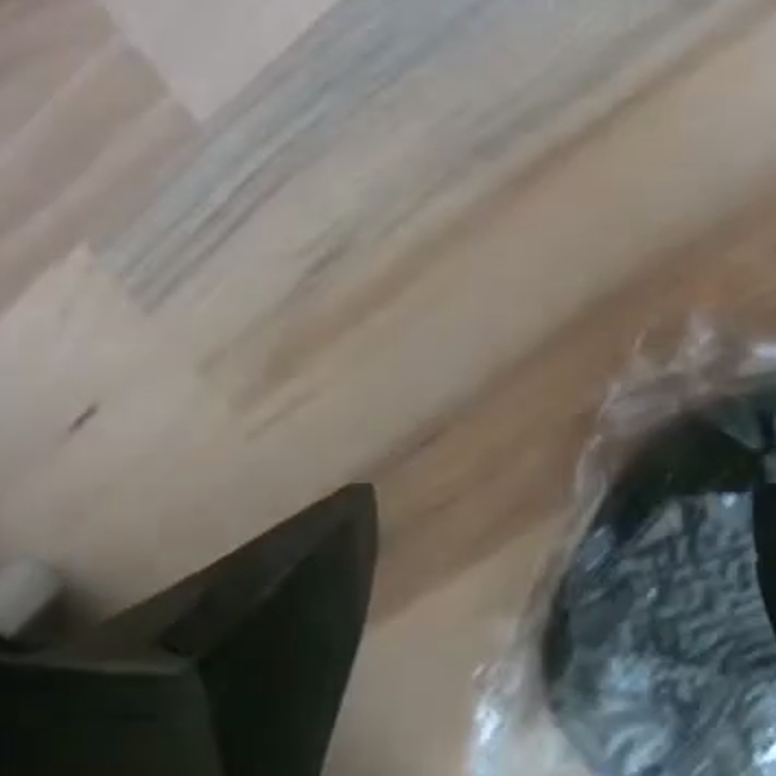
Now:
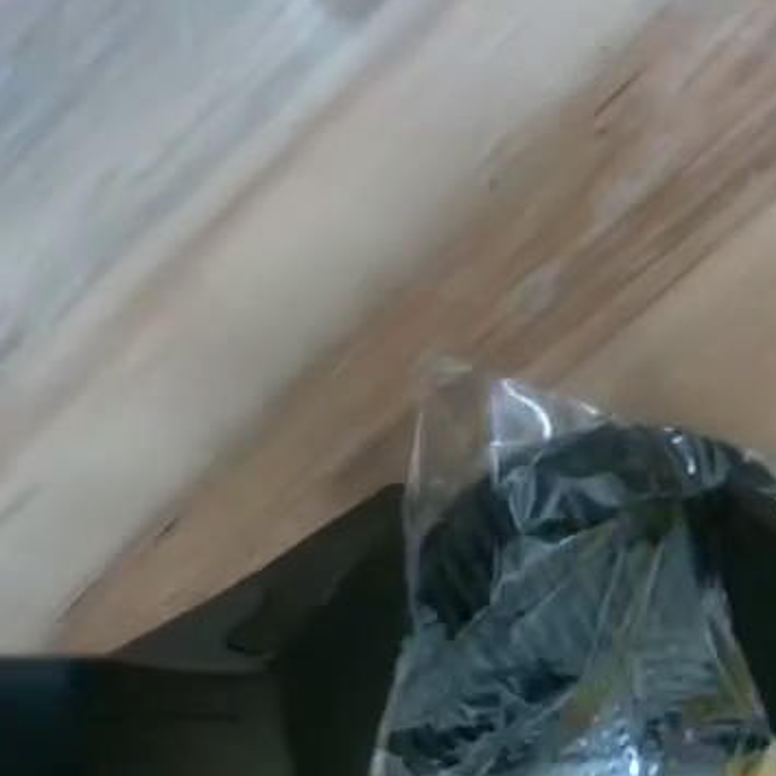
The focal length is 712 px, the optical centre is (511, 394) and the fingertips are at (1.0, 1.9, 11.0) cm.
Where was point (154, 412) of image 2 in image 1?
[441, 333]
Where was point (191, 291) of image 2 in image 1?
[500, 228]
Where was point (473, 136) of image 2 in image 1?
out of view
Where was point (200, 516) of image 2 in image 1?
[457, 435]
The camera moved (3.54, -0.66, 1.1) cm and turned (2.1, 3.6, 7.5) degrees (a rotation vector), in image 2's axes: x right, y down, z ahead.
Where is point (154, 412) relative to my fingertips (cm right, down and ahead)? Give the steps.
In image 1: (441, 333)
Lens distortion: small
Corrected for the turn = (441, 333) rotated by (-2.1, -3.6, -7.5) degrees = (390, 371)
Disparity in x = 390 - 154 = 236 px
Pixels from centre = 390 - 511 = -121 px
Depth = (focal length * move right - pixels from centre * move ahead) / disparity = (712 * 3.54 - (-121) * 1.1) / 236 = (2520.48 - (-133.1)) / 236 = 2653.58 / 236 = 11.2 cm
Right of the camera = (x - centre x) * depth / focal length = (154 - 511) * 11.2 / 712 = -5.6 cm
Down from the camera = (y - centre y) * depth / focal length = (412 - 394) * 11.2 / 712 = 0.3 cm
Offset = (right, down, depth) - fingertips = (-5.6, 0.3, 11.2) - (1.0, 1.9, 11.0) = (-6.6, -1.6, 0.2) cm
Is that point where the fingertips would close? no
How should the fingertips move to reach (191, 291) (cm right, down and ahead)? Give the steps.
In image 1: (500, 228)
Lens distortion: small
Corrected for the turn = (500, 228) rotated by (-2.1, -3.6, -7.5) degrees = (436, 260)
Disparity in x = 436 - 191 = 245 px
Pixels from centre = 436 - 511 = -75 px
Depth = (focal length * move right - pixels from centre * move ahead) / disparity = (712 * 3.54 - (-75) * 1.1) / 245 = (2520.48 - (-82.5)) / 245 = 2602.98 / 245 = 10.6 cm
Right of the camera = (x - centre x) * depth / focal length = (191 - 511) * 10.6 / 712 = -4.8 cm
Down from the camera = (y - centre y) * depth / focal length = (291 - 394) * 10.6 / 712 = -1.5 cm
Offset = (right, down, depth) - fingertips = (-4.8, -1.5, 10.6) - (1.0, 1.9, 11.0) = (-5.8, -3.4, -0.4) cm
Is that point where the fingertips would close? no
